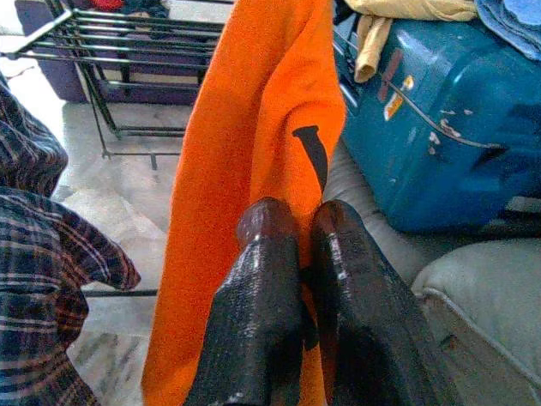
**Question:** Estimate the distance that separates the spot at pixel <280, 141> and the spot at pixel <447, 67>. Give it in inches.
**Answer:** 15.7 inches.

**Question:** Estimate the distance that separates the spot at pixel <528, 352> and the spot at pixel <391, 279>. Give it in inches.
**Answer:** 13.5 inches.

**Question:** Estimate the distance that separates the spot at pixel <117, 379> and the spot at pixel <106, 397>. Give it in inches.
**Answer:** 1.5 inches.

**Question:** How far away does the spot at pixel <391, 279> sit from the point where this was shot, in inches?
**Answer:** 2.5 inches.

**Question:** From this vantage point, how far off is the spot at pixel <106, 397>, in inches?
**Answer:** 28.0 inches.

**Question:** Range to the spot at pixel <280, 141>, in inches?
**Answer:** 4.0 inches.

**Question:** How far into the scene is the spot at pixel <528, 352>, counting from the camera, in inches?
**Answer:** 12.1 inches.

**Question:** Does the spot at pixel <117, 379> appear closer to the camera than the spot at pixel <377, 72> in this picture?
**Answer:** No.

